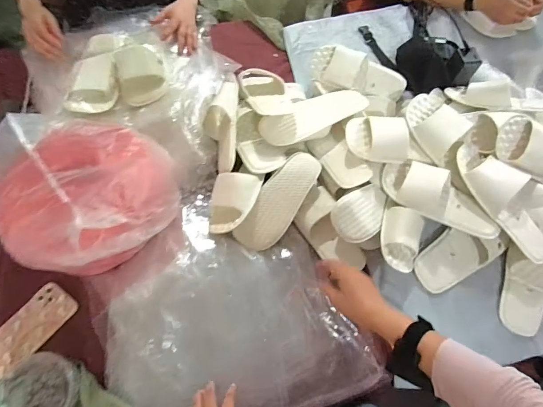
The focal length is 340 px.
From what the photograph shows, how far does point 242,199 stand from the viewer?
0.68 meters

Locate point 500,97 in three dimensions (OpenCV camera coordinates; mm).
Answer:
(478, -222, 686)

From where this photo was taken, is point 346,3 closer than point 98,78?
No

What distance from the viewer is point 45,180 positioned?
59.0cm

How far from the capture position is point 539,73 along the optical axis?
33.38 inches

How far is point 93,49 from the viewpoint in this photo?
0.86 m

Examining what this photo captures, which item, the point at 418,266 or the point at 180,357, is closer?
the point at 180,357

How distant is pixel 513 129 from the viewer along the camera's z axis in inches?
25.89

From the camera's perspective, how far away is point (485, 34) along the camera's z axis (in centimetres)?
90.9

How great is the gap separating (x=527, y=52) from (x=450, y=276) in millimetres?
659

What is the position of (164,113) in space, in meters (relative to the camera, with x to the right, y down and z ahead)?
(-0.242, -0.206, 0.779)

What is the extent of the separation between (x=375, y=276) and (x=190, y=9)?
2.695ft

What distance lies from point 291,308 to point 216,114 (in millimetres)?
468

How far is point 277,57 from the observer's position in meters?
0.93

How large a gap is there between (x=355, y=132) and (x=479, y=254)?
0.35 meters

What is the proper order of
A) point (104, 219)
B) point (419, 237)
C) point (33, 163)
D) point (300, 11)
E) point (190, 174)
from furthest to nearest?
point (300, 11) > point (190, 174) > point (419, 237) > point (33, 163) > point (104, 219)

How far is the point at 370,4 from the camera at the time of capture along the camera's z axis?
50.37 inches

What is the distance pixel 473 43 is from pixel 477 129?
1.398 ft

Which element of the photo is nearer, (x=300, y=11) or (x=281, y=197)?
(x=281, y=197)

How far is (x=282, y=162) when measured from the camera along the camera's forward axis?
71.6 centimetres

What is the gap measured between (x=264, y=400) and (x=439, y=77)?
0.78 meters

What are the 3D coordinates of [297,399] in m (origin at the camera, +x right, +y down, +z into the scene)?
(0.046, 0.336, 0.594)

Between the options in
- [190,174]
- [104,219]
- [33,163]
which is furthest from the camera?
[190,174]
